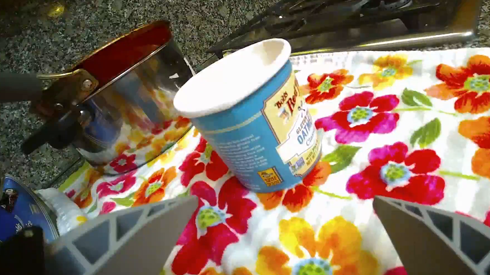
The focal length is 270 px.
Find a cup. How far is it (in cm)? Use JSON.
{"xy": [255, 119], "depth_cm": 15.3}
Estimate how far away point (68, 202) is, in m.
0.285
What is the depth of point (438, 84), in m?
0.206
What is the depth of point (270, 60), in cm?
19.7
